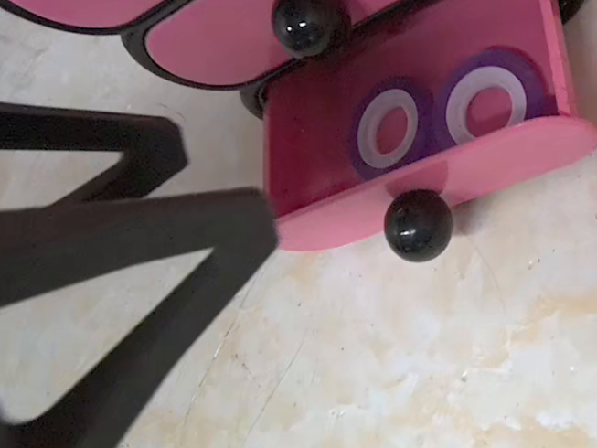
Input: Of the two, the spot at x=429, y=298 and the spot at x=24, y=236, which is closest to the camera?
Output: That's the spot at x=24, y=236.
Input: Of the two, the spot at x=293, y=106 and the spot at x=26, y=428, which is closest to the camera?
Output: That's the spot at x=26, y=428.
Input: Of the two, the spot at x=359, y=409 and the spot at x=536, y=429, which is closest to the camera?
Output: That's the spot at x=536, y=429.
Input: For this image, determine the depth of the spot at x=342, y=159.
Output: Looks like 35.3 cm.
